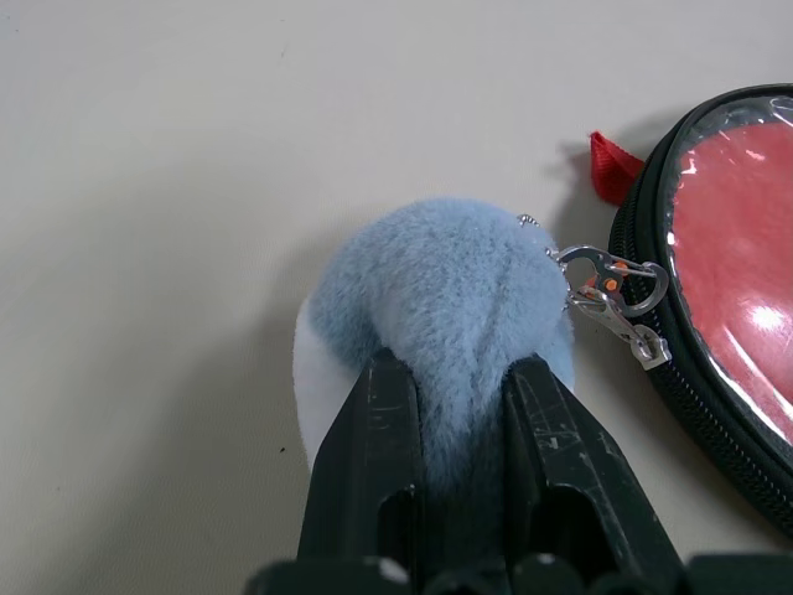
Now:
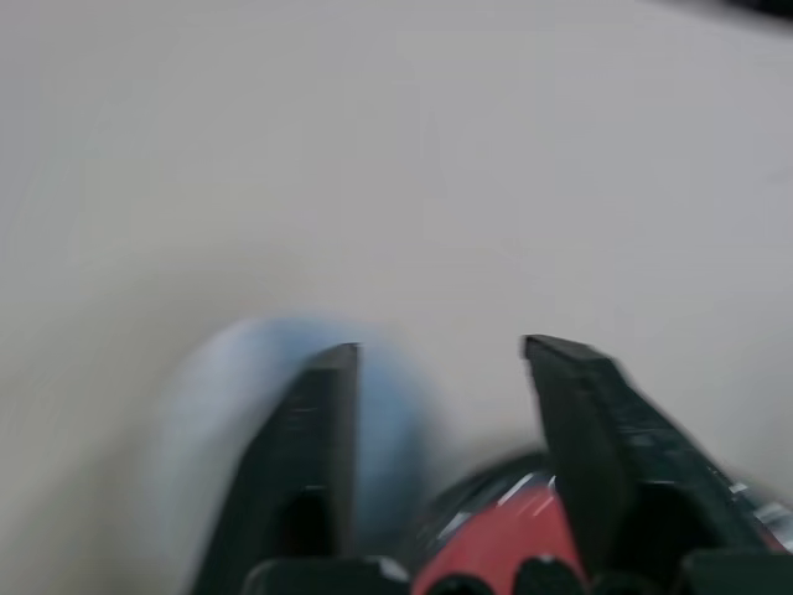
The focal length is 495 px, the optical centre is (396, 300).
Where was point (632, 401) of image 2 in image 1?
on the gripper
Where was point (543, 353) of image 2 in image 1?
on the gripper
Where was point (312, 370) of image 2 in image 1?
on the gripper
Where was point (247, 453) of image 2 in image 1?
on the gripper
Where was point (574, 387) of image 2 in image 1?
on the gripper
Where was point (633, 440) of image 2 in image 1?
on the gripper
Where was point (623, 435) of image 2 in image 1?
on the gripper
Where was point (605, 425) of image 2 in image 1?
on the gripper
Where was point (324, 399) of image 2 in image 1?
on the gripper
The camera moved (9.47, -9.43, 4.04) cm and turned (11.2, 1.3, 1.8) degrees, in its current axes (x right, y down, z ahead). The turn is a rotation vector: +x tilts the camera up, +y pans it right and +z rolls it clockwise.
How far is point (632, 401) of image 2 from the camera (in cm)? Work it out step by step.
Match in image 1: it moves with the camera, so can't triangulate
Estimated depth: about 7.2 cm
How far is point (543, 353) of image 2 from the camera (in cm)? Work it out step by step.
Match in image 1: it moves with the camera, so can't triangulate
Estimated depth: about 9.8 cm
